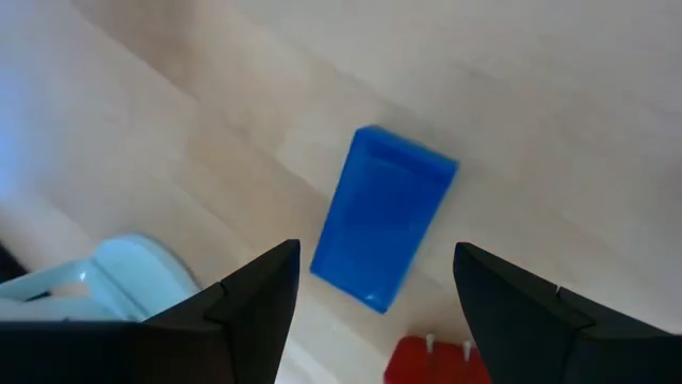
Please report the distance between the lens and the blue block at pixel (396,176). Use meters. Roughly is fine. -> Estimated at 0.11 meters.
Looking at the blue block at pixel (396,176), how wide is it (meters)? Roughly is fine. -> Close to 0.03 meters.
